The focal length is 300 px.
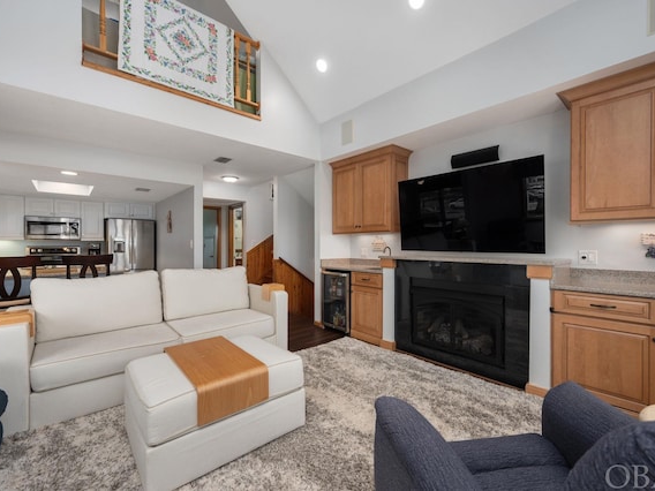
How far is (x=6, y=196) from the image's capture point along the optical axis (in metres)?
5.03

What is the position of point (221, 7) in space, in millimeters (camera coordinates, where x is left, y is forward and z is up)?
(1651, 4712, 3749)

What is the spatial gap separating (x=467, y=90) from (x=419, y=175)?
1176 millimetres

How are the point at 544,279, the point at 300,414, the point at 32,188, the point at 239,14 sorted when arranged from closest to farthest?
the point at 300,414
the point at 544,279
the point at 239,14
the point at 32,188

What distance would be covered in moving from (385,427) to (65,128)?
3.98 metres

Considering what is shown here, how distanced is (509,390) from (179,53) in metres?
4.34

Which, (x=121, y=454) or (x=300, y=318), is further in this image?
(x=300, y=318)

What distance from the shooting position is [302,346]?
3.45 metres

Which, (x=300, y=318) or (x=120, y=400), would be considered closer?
(x=120, y=400)

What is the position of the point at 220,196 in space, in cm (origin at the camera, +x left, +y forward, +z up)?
(208, 586, 96)

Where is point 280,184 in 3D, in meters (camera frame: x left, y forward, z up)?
(0.83, 5.37, 1.09)

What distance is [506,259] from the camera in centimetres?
250

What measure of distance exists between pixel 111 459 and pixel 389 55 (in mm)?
3854

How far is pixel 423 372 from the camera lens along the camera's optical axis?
2.70 m

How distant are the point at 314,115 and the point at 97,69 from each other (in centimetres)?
240

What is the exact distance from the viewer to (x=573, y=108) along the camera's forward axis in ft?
7.50

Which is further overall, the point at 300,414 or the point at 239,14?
the point at 239,14

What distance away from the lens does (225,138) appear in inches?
132

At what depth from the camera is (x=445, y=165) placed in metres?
3.48

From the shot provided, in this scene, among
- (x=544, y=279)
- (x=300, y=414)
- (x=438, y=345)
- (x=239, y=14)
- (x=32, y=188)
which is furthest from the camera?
(x=32, y=188)

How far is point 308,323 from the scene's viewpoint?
14.8 feet

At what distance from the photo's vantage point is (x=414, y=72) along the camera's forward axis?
3030 mm

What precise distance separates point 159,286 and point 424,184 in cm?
291
